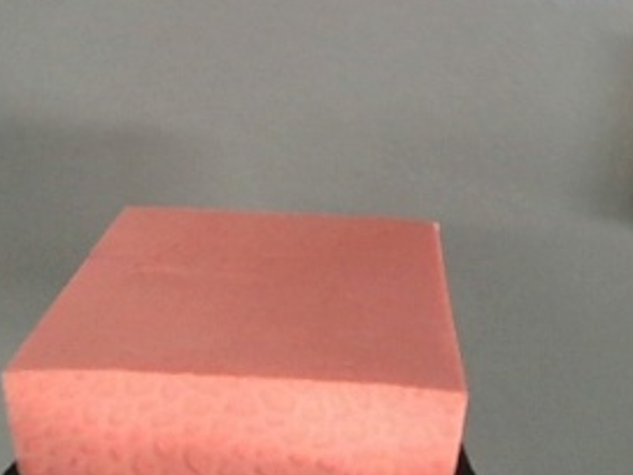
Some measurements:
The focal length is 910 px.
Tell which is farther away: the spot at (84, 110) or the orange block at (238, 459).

Probably the spot at (84, 110).

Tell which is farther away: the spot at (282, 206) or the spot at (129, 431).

Probably the spot at (282, 206).

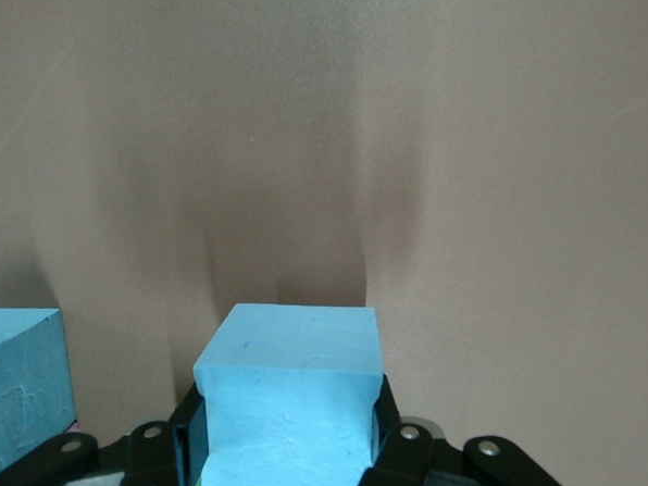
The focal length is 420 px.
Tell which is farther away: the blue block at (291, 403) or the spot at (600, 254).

Probably the spot at (600, 254).

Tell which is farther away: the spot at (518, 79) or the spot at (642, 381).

Probably the spot at (642, 381).

